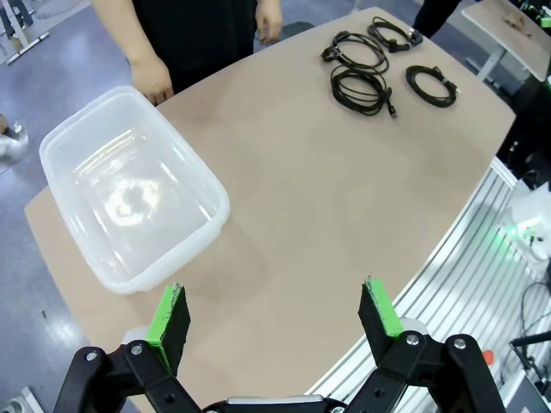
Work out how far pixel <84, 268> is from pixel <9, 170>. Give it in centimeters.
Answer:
176.6 centimeters
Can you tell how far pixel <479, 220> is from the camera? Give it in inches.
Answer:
29.1 inches
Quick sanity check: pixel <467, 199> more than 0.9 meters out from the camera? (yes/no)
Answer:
no
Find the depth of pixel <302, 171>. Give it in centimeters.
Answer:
57.4 centimeters
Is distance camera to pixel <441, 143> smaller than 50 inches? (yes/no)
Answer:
yes
